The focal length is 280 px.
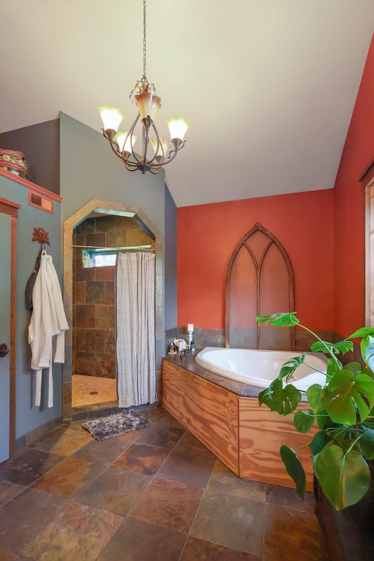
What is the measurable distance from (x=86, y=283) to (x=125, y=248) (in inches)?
49.2

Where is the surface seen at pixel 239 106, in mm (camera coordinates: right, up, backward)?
(479, 1580, -2539)

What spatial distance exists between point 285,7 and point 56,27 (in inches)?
64.3

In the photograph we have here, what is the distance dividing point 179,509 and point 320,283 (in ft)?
8.51

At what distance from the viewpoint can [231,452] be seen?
2.03 metres

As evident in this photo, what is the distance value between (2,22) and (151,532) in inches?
139

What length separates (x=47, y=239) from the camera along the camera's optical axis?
2.57m

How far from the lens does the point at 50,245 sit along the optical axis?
8.61 feet

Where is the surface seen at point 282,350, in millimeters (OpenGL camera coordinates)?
(1098, -809, -3221)

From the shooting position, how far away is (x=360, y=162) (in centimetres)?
222

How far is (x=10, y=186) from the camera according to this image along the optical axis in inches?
88.7

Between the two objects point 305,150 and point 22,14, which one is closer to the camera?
point 22,14

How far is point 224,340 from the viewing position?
3.54 m

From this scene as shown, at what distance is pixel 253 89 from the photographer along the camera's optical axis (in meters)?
2.38

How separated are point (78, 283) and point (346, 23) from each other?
4.12 meters

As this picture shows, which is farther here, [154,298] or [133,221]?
[133,221]

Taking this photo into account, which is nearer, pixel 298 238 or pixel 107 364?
pixel 298 238

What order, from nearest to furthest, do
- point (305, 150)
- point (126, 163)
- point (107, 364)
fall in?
1. point (126, 163)
2. point (305, 150)
3. point (107, 364)

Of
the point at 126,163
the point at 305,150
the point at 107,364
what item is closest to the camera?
the point at 126,163

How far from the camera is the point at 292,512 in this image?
164 cm

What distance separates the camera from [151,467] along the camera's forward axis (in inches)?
81.0

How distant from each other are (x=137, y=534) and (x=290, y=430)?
1089 millimetres

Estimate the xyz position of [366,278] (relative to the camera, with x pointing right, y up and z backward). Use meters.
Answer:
(1.32, 0.02, -2.06)
